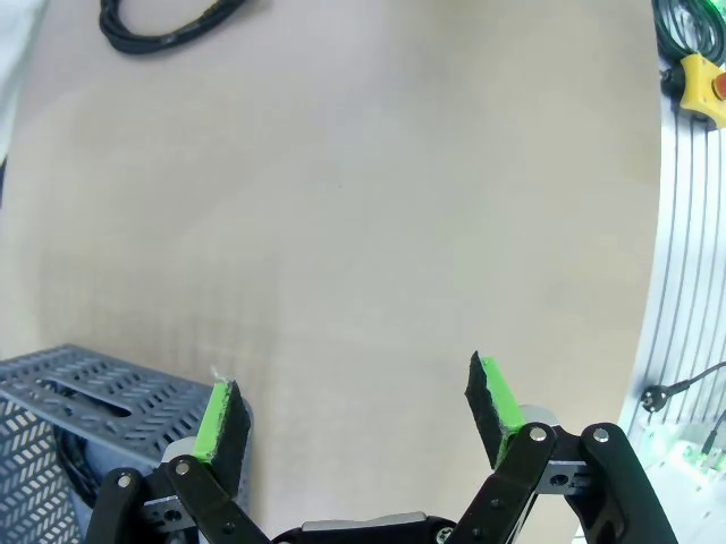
the point at <398, 492> range from camera:
0.301 m
viewer distance to the point at <388, 32>:
0.265 m
line length the point at <465, 316> to the point at <528, 281>:
0.052 m
